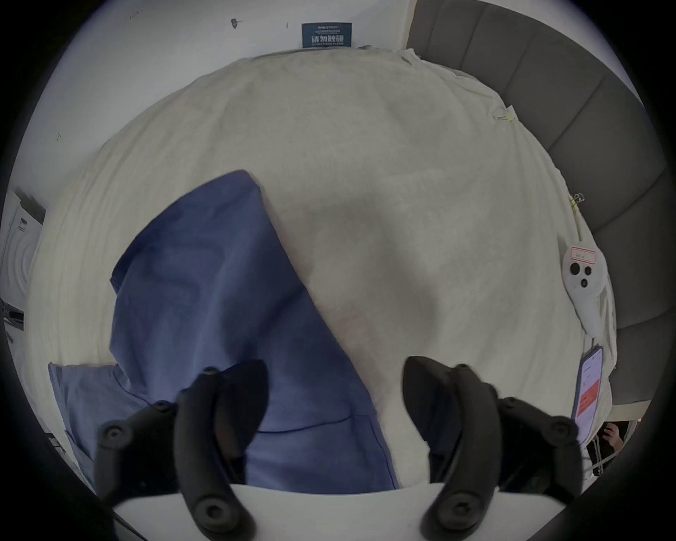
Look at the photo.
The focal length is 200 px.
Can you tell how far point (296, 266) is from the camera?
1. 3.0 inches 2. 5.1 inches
2
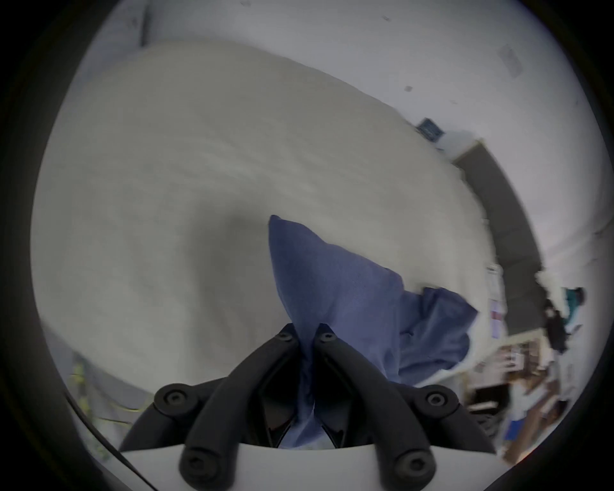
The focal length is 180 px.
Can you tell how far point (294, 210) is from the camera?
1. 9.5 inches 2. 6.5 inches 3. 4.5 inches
1
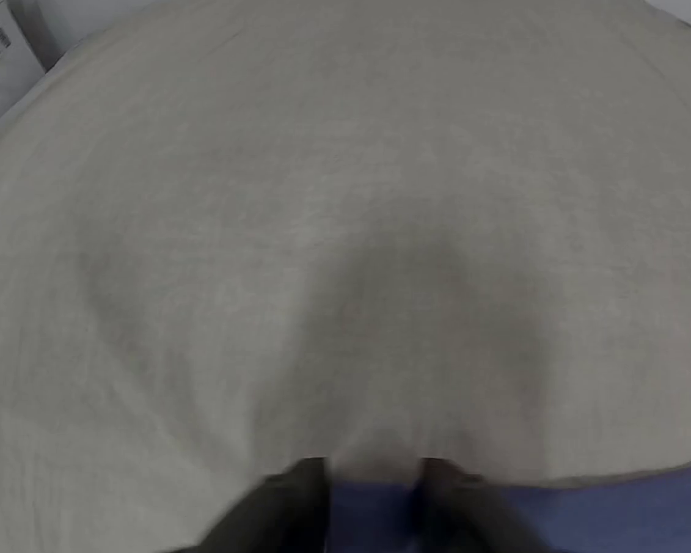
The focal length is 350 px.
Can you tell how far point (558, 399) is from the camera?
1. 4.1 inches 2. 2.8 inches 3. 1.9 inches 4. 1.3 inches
1
